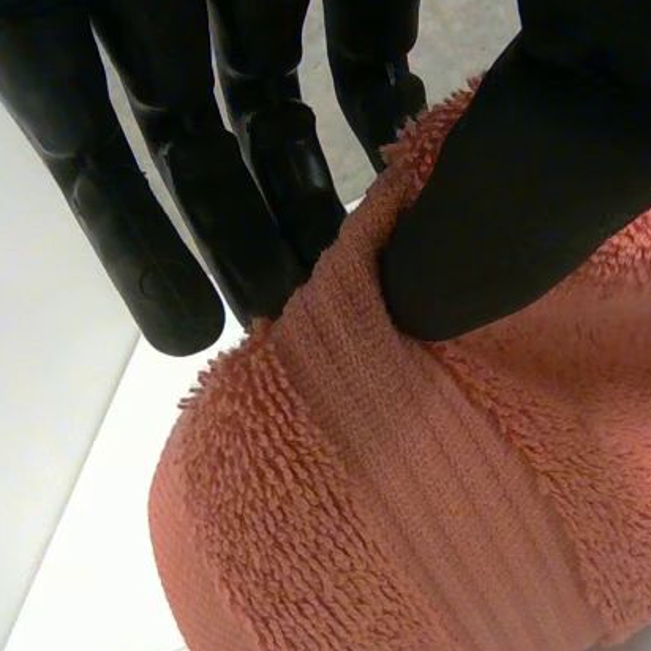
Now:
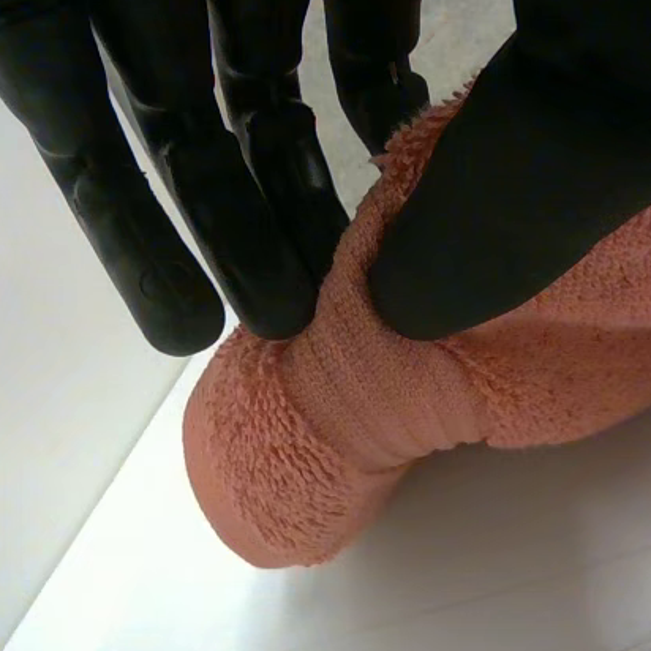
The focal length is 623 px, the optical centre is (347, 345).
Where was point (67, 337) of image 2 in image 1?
[13, 375]
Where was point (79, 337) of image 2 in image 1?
[24, 373]
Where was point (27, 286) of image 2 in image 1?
out of view
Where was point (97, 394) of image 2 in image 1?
[46, 423]
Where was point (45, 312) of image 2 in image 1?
out of view
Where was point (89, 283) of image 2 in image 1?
[25, 321]
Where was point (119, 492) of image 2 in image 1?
[79, 508]
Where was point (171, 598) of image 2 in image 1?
[145, 592]
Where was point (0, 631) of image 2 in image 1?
out of view
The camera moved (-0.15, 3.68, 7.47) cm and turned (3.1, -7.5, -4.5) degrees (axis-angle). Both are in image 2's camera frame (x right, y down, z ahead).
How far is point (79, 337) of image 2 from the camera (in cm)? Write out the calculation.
Match in image 1: (24, 373)
Lens distortion: small
Corrected for the turn = (24, 373) rotated by (-3.1, 7.5, 4.5) degrees = (118, 383)
Parallax in y = 383 − 337 = 46 px
Pixels from centre = 383 − 345 = 38 px
Depth = (focal length × move down − pixels from centre × move ahead) / parallax = (623 × 3.68 − 38 × 7.47) / 46 = (2292.64 − 283.86) / 46 = 2008.78 / 46 = 43.7 cm
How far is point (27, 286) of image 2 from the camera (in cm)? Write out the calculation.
Match in image 1: out of view, so can't triangulate
Depth ≈ 39.7 cm
